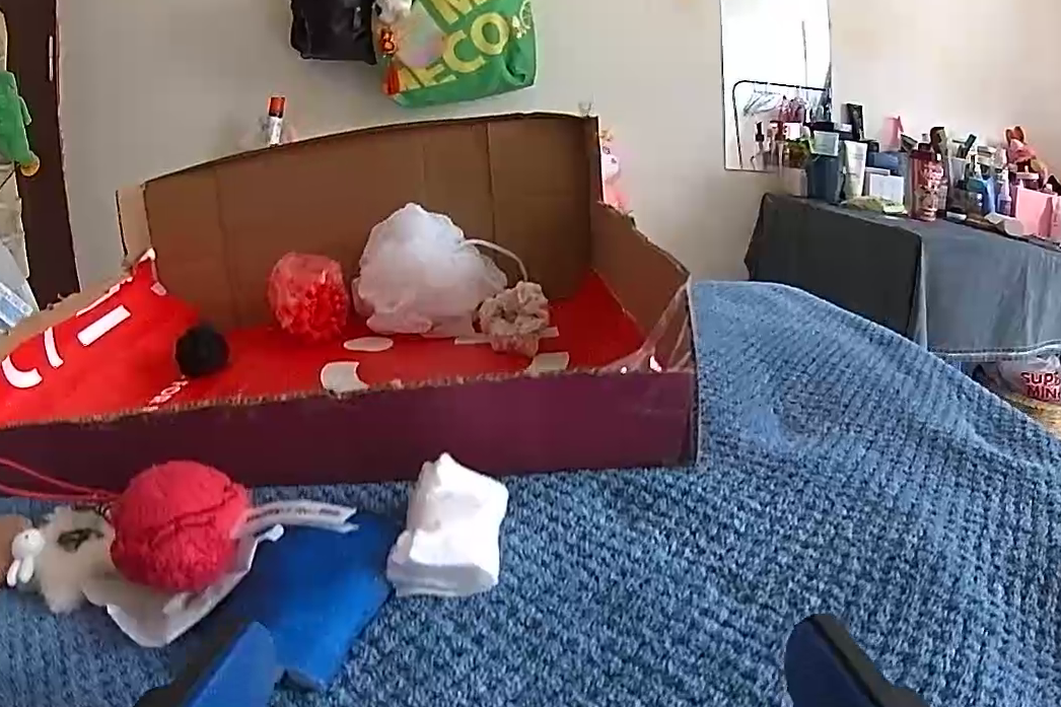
Q: With x growing to the right, is centre_x minus the red knitted ball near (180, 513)'s x less than zero?
A: no
Q: If the camera pans steadily, which direction, left or right, makes the red knitted ball drop out of view soonest?
A: right
